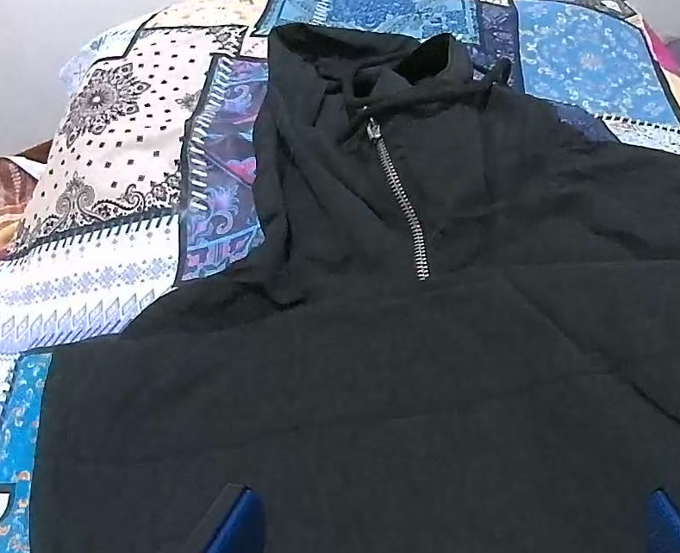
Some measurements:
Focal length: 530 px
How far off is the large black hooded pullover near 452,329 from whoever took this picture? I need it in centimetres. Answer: 24.1 centimetres.
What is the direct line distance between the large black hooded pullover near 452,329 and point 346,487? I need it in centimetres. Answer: 8.7 centimetres.
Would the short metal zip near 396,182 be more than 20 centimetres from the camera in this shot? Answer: Yep.
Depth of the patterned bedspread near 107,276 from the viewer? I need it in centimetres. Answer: 41.3 centimetres.
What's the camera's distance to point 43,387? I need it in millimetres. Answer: 314 millimetres.
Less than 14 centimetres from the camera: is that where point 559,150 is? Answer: Nope.
